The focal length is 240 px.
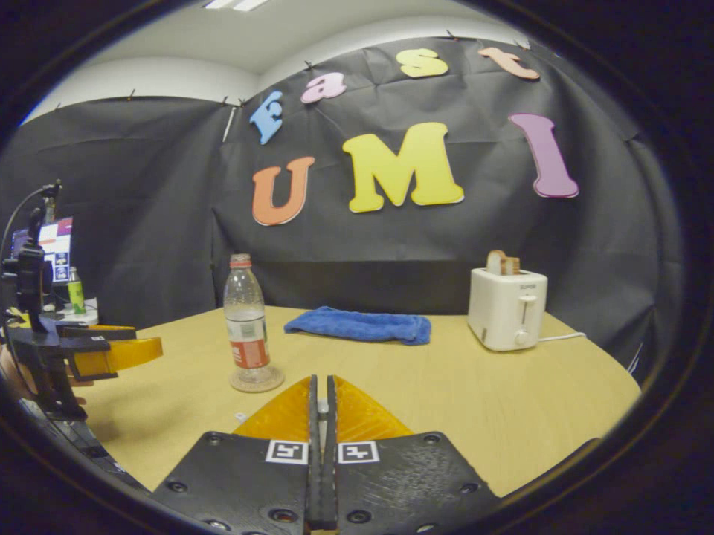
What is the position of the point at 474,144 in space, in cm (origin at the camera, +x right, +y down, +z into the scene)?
(36.2, -40.8, 55.0)

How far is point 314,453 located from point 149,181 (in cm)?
130.4

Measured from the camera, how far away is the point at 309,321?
0.605 meters

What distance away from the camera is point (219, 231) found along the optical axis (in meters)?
1.006

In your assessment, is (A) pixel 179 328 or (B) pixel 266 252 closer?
(A) pixel 179 328

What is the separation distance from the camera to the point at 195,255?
0.949 m

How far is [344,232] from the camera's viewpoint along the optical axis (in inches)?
30.39

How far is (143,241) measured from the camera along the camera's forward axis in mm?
732

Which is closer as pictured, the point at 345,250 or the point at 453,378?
the point at 453,378

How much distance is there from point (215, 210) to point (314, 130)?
26.01 inches

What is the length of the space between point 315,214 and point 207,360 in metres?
0.639

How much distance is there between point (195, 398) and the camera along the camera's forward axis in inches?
9.38

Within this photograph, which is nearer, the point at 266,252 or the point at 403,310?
the point at 403,310

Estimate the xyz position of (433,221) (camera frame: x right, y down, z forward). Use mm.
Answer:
(222, -149, 642)

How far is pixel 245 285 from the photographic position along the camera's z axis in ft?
0.978

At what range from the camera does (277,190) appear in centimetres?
90.0

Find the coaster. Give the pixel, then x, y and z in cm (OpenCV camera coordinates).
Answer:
(256, 380), at (-15.4, 20.6, 31.4)

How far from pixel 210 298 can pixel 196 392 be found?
0.881 meters
